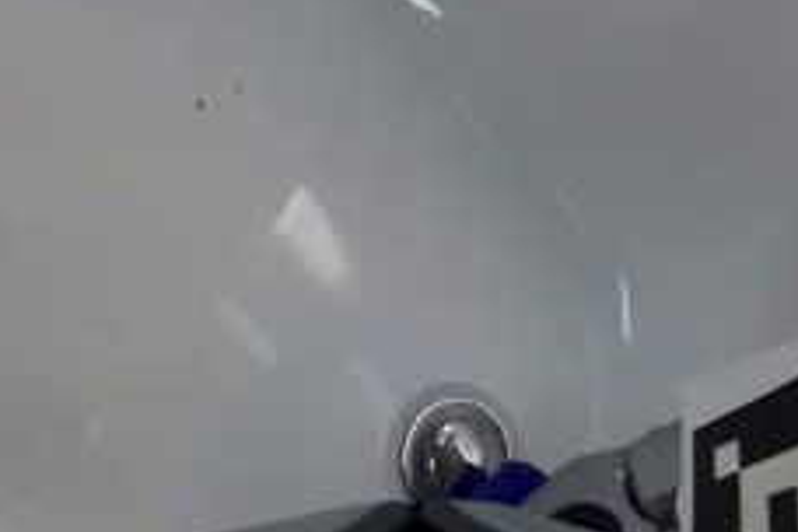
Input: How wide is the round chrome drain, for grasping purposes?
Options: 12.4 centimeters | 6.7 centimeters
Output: 6.7 centimeters
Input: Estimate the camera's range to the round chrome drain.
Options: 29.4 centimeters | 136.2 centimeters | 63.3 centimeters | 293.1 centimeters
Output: 29.4 centimeters
